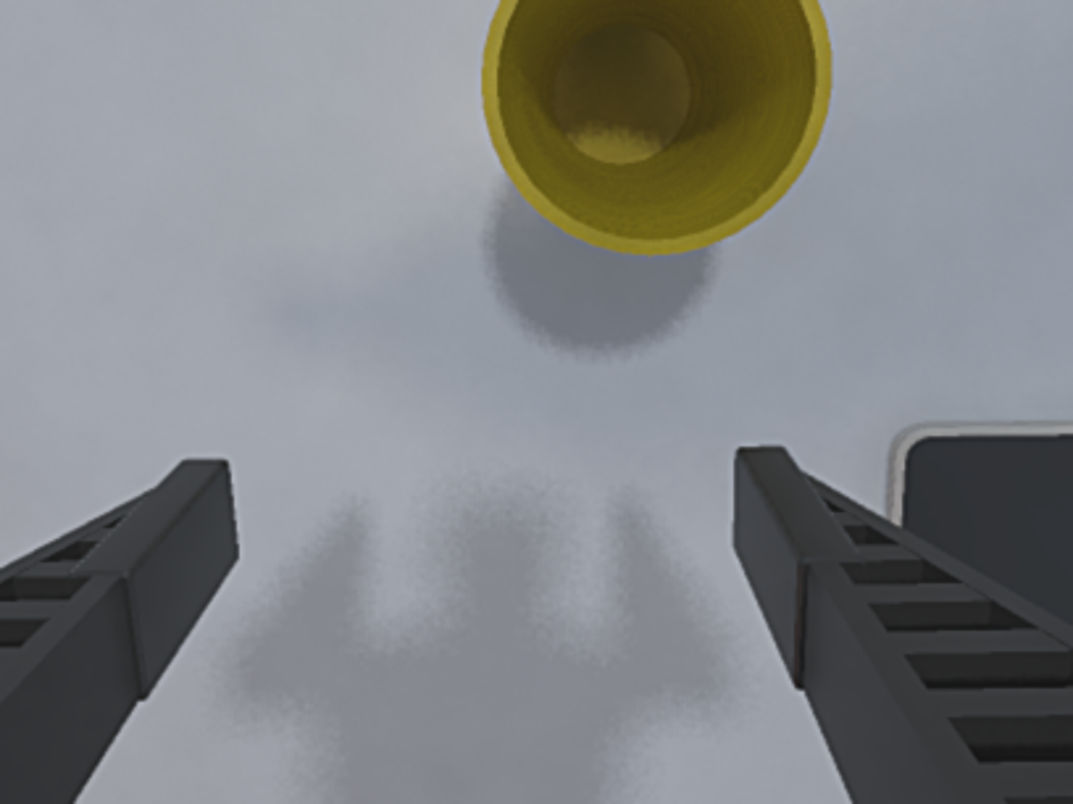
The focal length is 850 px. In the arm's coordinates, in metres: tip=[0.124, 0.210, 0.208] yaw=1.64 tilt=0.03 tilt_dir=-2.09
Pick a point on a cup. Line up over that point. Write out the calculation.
Cup: at (656, 77)
Where the gripper would land: (524, 299)
Gap right in the picture ≈ 0.041 m
Gap up in the picture ≈ 0.066 m
Picture right, in the arm's axes = (cos(yaw), sin(yaw)) = (cos(1.64), sin(1.64)) = (-0.069, 0.998)
Picture up, in the arm's axes = (-sin(yaw), cos(yaw)) = (-0.998, -0.069)
Move = gap right × picture right + gap up × picture up = 0.041 × (-0.069, 0.998) + 0.066 × (-0.998, -0.069) = (-0.069, 0.036) m
Target = tip + move = (0.124, 0.210) + (-0.069, 0.036) = (0.055, 0.246) m
Distance to move = √((-0.069)² + 0.036²) = 0.078 m
Lined up before the move (within 0.02 m)? 0.078 ≥ 0.02, so no
